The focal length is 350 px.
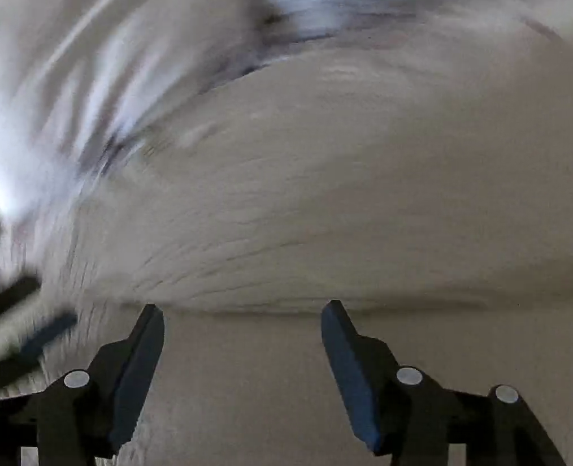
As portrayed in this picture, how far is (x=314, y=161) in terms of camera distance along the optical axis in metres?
0.198

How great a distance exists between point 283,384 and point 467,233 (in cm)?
10.2

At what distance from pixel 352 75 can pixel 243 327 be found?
16.9cm

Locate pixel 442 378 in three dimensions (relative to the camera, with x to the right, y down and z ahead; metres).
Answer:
(0.060, 0.054, 0.113)

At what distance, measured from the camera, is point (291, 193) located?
19.6 cm

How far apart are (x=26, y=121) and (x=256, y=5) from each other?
0.258m

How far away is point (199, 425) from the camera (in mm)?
150

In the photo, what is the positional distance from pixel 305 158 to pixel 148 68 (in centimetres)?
16.0

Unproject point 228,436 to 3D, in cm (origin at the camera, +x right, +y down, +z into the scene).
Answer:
(-2.4, 9.5, 14.1)

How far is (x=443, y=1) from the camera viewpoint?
216 mm

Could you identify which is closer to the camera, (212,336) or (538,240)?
(538,240)

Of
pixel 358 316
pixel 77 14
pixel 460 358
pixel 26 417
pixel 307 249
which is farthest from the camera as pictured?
pixel 77 14

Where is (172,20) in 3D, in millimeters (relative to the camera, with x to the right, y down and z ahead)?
(-86, -170, 229)

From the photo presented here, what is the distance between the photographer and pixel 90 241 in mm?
289

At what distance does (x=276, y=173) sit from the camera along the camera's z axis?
0.687 ft

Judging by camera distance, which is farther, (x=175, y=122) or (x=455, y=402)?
(x=175, y=122)

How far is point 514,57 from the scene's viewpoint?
0.538 ft

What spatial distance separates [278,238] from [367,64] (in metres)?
0.131

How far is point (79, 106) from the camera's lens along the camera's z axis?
0.891 ft

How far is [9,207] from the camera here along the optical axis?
1.335 feet

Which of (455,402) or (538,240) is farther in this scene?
(538,240)

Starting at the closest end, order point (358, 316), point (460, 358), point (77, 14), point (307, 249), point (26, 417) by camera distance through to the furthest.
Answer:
point (26, 417)
point (460, 358)
point (358, 316)
point (307, 249)
point (77, 14)

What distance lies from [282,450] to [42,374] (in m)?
0.239
